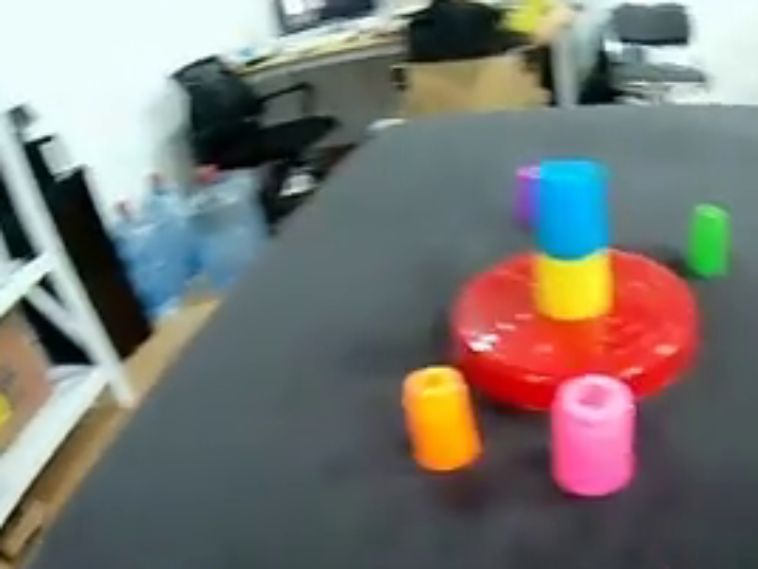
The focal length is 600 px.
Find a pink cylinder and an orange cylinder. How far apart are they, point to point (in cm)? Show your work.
Pink cylinder: at (595, 406), depth ≈ 29.9 cm
Orange cylinder: at (439, 406), depth ≈ 32.1 cm
Difference in the image plane ≈ 8.0 cm
Depth difference = 32.1 - 29.9 = 2.2 cm
Total distance = sqrt(difference in the image plane^2 + depth difference^2) = sqrt(8.0^2 + 2.2^2) = 8.3 cm
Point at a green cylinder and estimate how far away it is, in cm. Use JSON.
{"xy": [708, 242], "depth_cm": 43.0}
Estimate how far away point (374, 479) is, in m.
0.346
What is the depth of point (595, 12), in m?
2.572
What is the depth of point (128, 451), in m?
0.405
